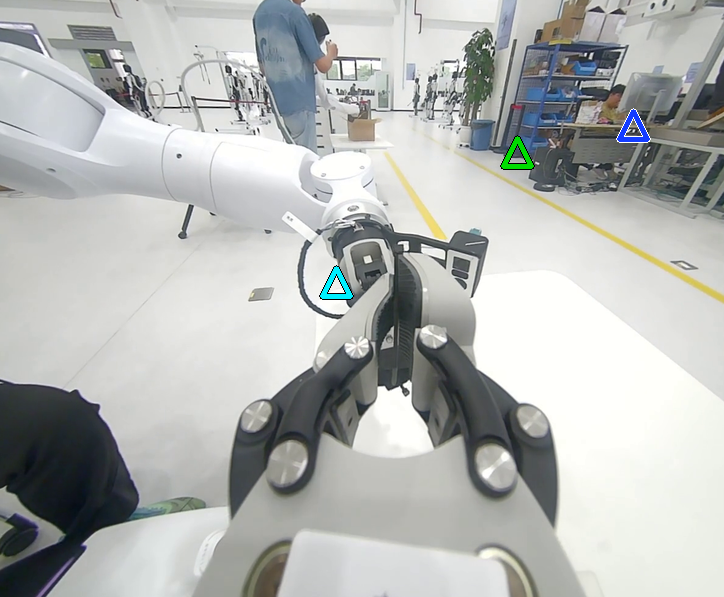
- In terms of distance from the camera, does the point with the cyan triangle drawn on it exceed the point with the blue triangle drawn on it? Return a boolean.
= False
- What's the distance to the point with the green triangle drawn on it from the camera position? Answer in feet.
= 13.4
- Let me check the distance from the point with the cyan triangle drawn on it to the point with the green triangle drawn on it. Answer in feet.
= 14.2
